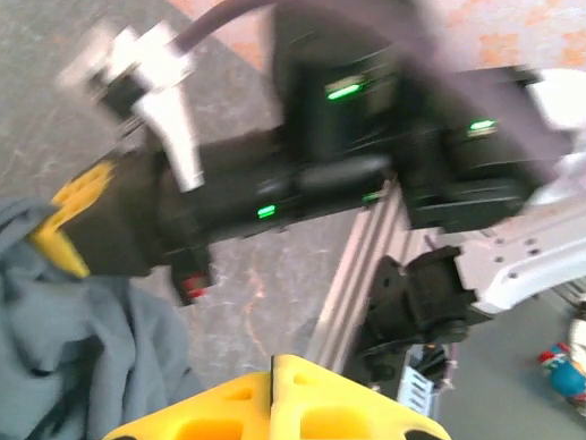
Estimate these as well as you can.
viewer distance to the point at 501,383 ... 62 cm
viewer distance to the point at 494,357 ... 64 cm
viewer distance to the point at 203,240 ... 24 cm
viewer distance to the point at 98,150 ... 47 cm
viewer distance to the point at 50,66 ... 49 cm
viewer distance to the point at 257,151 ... 23 cm
